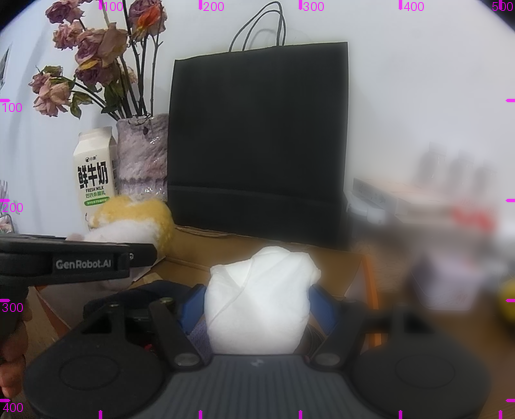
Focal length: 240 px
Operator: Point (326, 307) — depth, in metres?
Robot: roughly 0.106m
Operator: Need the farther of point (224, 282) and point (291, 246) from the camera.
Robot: point (291, 246)
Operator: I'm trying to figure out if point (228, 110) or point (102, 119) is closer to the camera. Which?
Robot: point (228, 110)
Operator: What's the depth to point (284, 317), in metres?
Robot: roughly 0.122m
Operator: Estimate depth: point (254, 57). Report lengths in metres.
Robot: roughly 0.243m
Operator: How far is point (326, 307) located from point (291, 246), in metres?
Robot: roughly 0.189m
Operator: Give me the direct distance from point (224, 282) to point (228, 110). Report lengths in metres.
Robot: roughly 0.236m
